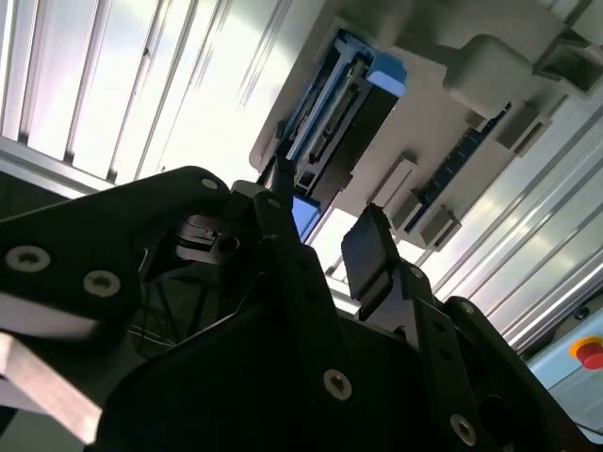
Question: How far off is the point at (518,268) from whoever took this picture in centimeters?
Answer: roughly 41.1 cm

Question: Check whether the distance from the camera to the point at (56,91) exceeds 20 cm.
Answer: yes

Question: How far is the point at (553,269) from the point at (579,302) in centimeters?
Answer: roughly 6.7 cm

Question: Estimate depth: the point at (74,346). [centimeters]
Answer: roughly 6.1 cm

Question: Estimate, in the real 3D scene, the distance from the point at (74,346) to the point at (44,100). [centimeters]
Answer: roughly 33.9 cm

Question: Depth estimate for the point at (132,366), please. [centimeters]
Answer: roughly 6.4 cm

